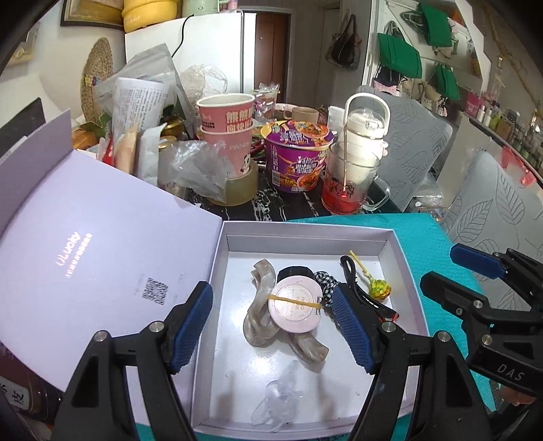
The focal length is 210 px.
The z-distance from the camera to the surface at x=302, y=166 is 13 in.
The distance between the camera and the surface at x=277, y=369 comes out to 7 in.
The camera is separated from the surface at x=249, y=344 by 8 in.
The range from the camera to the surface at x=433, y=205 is 47 in.
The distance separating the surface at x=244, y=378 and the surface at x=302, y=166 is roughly 12 in.
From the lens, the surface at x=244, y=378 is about 7 in away.
